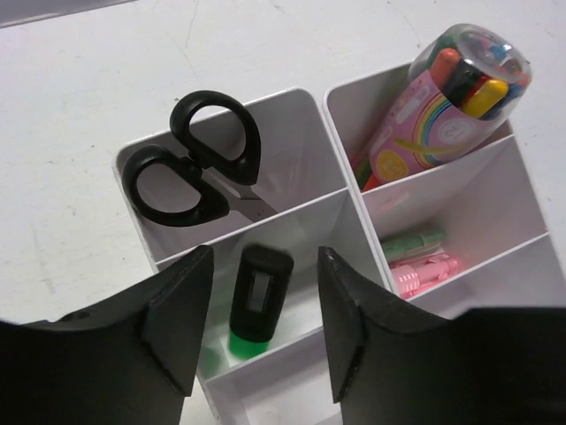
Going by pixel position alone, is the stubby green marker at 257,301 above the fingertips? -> no
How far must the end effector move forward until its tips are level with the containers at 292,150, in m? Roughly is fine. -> about 0.07 m
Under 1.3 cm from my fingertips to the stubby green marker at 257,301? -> no
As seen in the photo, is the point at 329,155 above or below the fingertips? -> above
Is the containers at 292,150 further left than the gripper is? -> no
